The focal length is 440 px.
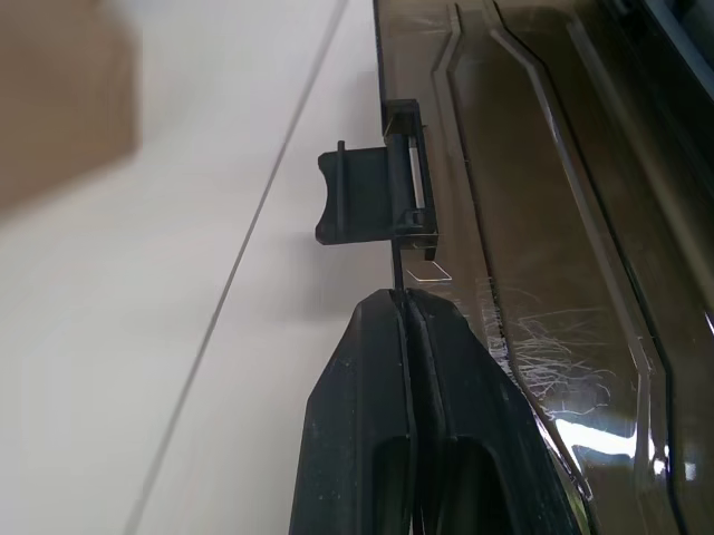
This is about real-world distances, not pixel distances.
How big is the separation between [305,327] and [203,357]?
0.132 ft

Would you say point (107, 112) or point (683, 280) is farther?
point (107, 112)

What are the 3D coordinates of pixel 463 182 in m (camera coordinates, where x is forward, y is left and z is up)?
(0.131, -0.031, 0.026)

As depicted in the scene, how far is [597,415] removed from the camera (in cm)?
9.1

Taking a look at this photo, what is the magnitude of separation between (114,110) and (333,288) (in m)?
0.16

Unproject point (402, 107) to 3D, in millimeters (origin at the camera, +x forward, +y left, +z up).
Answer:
(123, -13, 45)

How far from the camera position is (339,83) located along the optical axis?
0.20 meters

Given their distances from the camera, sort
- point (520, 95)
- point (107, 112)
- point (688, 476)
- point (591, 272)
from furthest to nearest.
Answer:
1. point (107, 112)
2. point (520, 95)
3. point (591, 272)
4. point (688, 476)

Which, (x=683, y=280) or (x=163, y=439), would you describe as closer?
(x=683, y=280)

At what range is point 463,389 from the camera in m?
0.06

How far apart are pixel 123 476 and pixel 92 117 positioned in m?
0.17

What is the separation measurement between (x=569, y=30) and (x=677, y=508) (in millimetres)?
147

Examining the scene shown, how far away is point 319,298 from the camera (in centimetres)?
14.8

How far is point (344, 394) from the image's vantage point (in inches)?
2.60

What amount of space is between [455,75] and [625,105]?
0.05 m

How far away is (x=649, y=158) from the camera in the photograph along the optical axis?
0.12 metres

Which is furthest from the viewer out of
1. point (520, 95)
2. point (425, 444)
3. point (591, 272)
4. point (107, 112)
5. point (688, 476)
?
point (107, 112)

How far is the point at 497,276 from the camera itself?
11.0 cm

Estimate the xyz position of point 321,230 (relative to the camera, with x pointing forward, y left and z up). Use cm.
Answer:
(12.4, 1.0, 1.1)

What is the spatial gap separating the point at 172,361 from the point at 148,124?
5.67 inches

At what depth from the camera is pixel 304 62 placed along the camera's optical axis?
0.22 m

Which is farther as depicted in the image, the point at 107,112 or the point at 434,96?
the point at 107,112

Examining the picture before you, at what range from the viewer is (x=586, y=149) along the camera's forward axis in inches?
4.97
